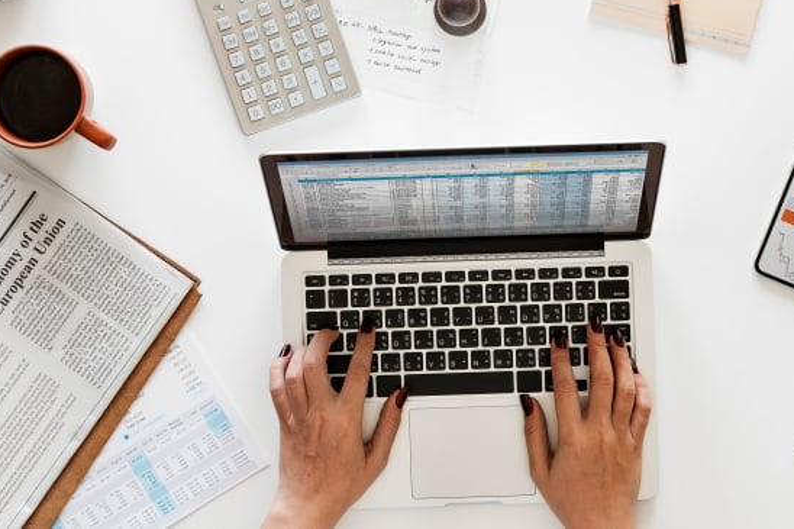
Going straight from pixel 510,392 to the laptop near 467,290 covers 92 millimeters.
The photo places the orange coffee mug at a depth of 1053 millimeters.
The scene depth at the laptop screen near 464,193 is 1017 millimeters.
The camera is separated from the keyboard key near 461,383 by 1058 millimeters.
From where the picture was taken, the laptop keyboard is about 1057 millimeters away.
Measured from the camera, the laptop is 1057 millimeters away.
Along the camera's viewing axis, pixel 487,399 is 1059 millimeters out.
